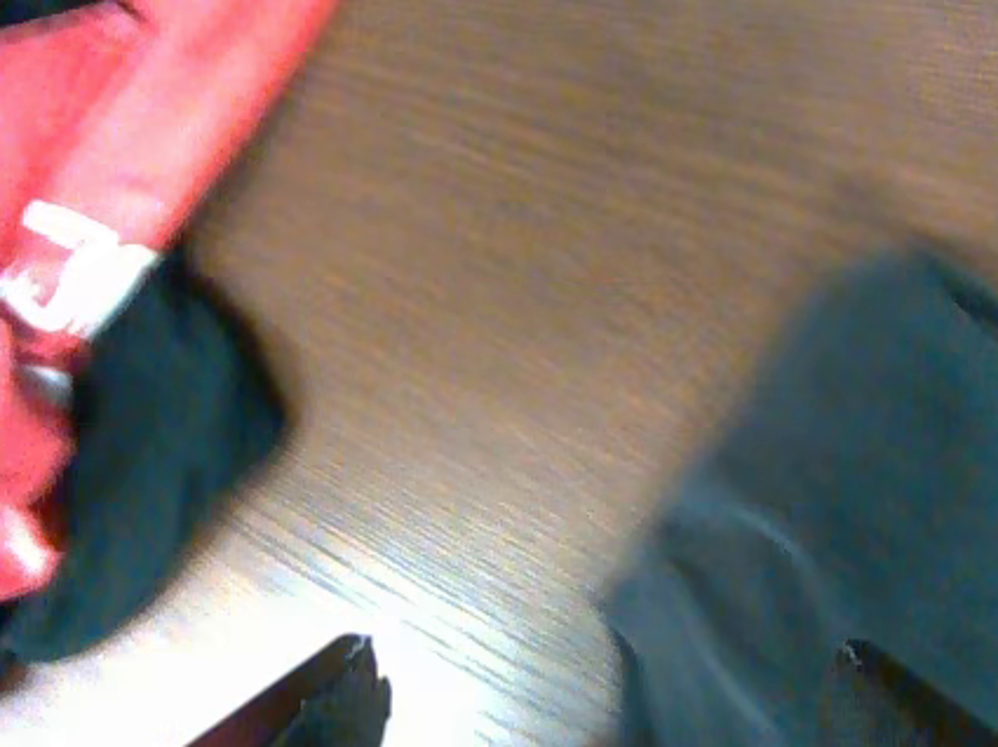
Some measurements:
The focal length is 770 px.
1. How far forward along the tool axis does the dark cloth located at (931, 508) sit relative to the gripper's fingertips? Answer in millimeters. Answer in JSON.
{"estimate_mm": 83}
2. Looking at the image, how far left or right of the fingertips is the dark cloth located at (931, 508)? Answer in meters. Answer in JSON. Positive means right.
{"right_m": 0.079}
